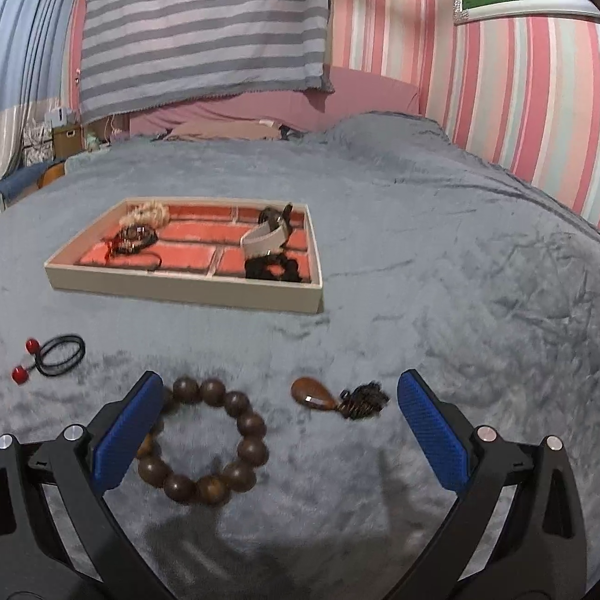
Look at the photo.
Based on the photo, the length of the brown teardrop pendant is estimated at 40 millimeters.
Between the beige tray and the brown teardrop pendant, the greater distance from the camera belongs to the beige tray.
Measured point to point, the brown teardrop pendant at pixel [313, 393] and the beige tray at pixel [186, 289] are 156 millimeters apart.
